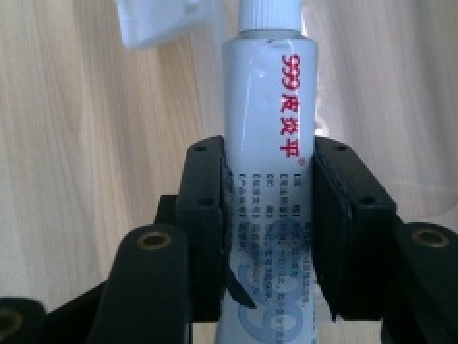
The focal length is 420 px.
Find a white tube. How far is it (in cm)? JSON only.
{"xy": [267, 333], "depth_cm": 8.9}
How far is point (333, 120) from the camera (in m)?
0.273
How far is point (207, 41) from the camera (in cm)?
26.0
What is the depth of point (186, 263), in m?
0.065
